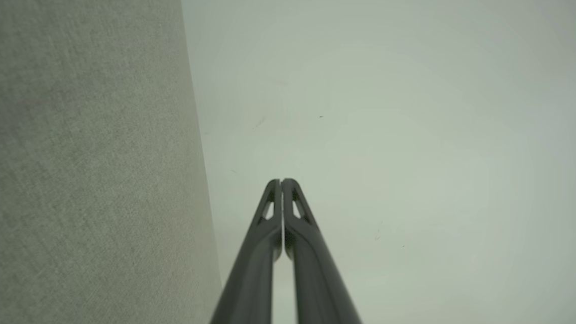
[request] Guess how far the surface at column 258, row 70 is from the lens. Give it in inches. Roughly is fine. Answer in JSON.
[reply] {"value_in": 24}
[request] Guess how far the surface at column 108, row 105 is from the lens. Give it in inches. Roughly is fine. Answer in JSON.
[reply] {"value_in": 7}
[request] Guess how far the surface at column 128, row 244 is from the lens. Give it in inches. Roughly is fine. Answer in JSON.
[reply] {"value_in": 7}
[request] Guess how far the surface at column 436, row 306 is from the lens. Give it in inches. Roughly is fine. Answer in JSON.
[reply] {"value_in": 43}
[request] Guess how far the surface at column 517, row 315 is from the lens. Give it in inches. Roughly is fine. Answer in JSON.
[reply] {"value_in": 40}
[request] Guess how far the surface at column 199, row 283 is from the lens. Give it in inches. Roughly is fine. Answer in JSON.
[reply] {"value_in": 15}
